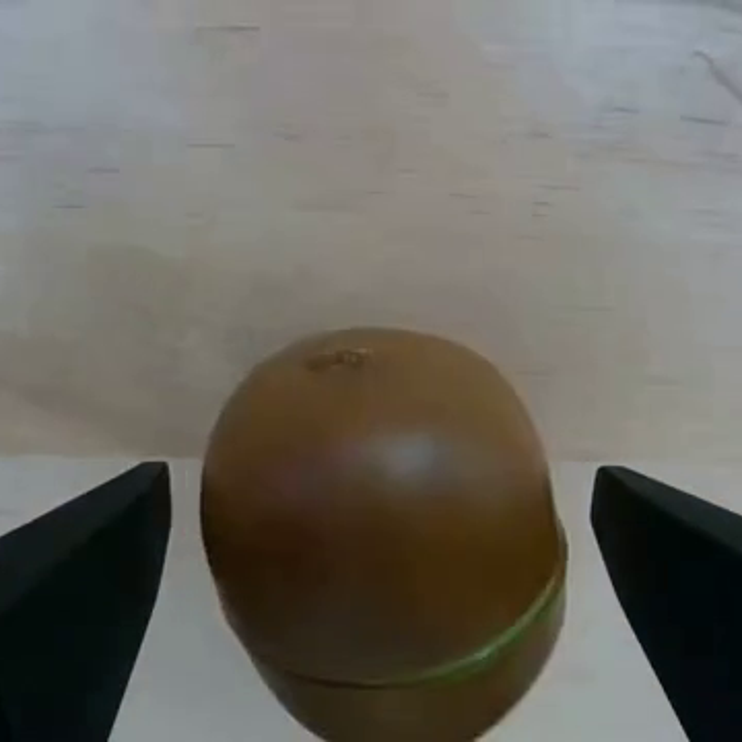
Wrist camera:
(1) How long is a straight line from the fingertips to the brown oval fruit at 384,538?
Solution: 21mm
